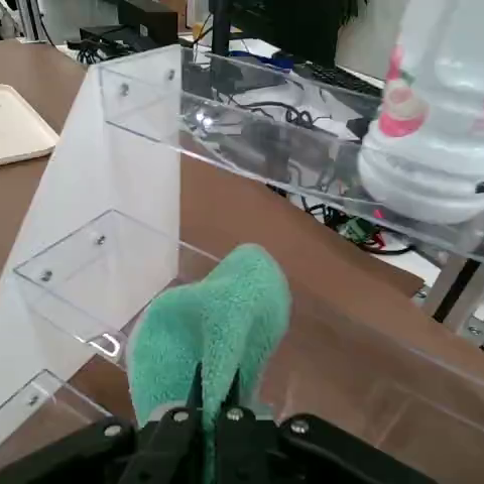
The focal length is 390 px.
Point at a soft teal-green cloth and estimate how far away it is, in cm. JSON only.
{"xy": [224, 322], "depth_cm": 14.3}
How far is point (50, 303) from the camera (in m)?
0.236
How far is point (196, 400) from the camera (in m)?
0.120
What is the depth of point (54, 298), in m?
0.236
